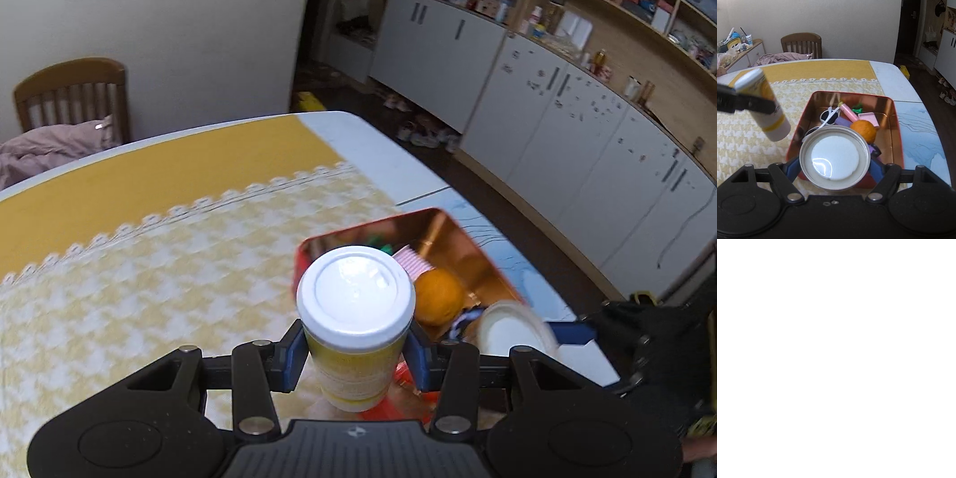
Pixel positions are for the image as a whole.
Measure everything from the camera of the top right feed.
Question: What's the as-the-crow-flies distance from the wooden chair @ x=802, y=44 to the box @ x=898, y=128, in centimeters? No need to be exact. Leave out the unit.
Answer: 116

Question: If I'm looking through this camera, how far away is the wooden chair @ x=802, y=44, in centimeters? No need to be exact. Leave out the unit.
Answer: 107

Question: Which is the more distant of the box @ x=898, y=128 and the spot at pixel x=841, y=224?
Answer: box @ x=898, y=128

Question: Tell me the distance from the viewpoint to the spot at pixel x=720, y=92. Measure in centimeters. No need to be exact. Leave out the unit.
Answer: 8

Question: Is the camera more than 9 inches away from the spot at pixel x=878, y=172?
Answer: No.

